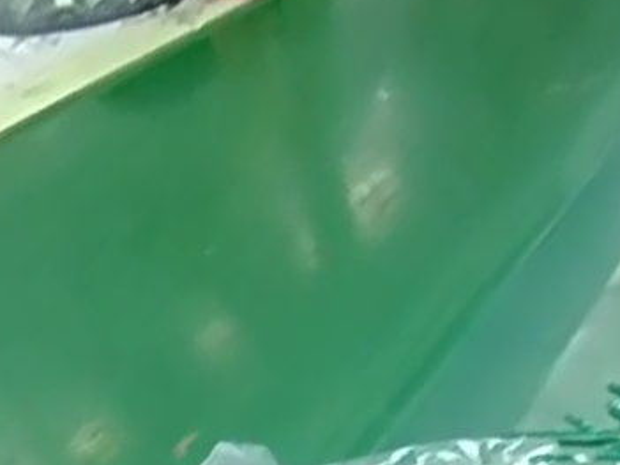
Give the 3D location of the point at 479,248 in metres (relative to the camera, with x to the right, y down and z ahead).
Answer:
(0.184, 0.017, 1.294)

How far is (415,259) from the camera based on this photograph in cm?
135.0

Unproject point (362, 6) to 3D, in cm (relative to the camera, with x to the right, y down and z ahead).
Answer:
(8.2, -34.8, 185.4)

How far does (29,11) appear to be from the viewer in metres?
1.06

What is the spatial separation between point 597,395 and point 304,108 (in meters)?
0.69

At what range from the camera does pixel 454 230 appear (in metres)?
1.37

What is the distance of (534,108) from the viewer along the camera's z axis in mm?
1294

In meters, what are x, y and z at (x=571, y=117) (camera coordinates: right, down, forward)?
(0.271, -0.119, 1.235)

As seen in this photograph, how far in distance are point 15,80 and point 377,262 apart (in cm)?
45.1

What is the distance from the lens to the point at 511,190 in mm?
1324

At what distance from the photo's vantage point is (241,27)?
44.67 inches

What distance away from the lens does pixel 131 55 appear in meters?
1.01

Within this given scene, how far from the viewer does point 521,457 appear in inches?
19.47

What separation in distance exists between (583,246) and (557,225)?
22 millimetres

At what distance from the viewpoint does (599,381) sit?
22.33 inches
